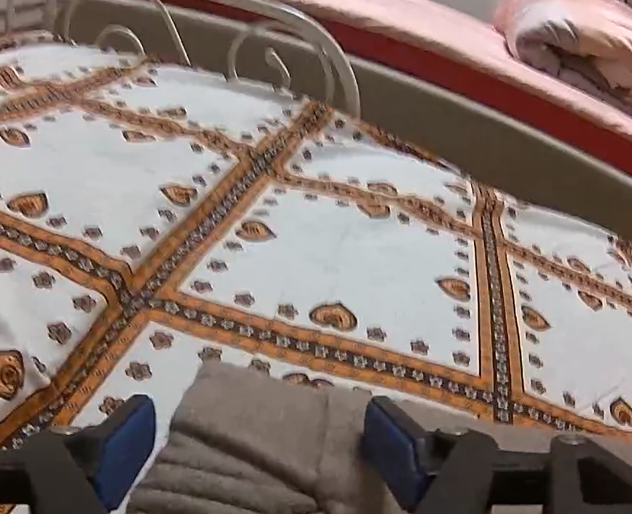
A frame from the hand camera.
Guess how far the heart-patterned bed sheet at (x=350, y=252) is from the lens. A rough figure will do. 36 cm
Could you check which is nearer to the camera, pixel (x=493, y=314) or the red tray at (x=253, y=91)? Not found
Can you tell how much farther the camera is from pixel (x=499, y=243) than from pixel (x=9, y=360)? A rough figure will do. 25 cm
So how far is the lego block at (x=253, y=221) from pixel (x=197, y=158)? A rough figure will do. No lego block visible
